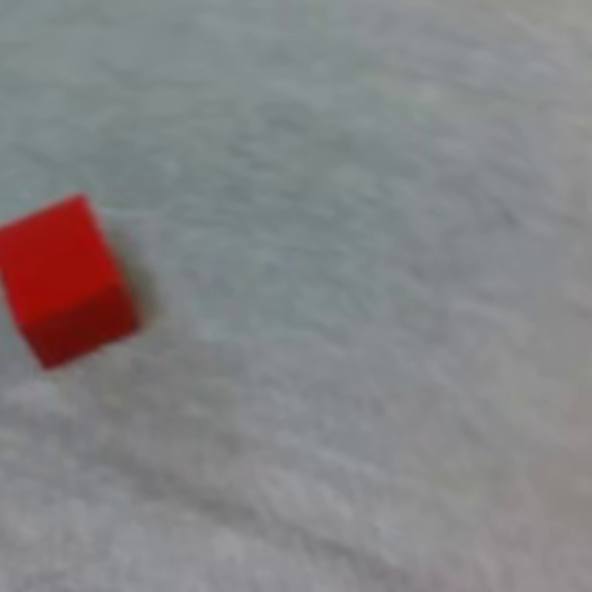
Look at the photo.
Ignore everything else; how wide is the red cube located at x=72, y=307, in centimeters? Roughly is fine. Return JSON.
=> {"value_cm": 4}
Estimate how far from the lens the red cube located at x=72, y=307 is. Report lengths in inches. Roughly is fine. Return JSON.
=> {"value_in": 17}
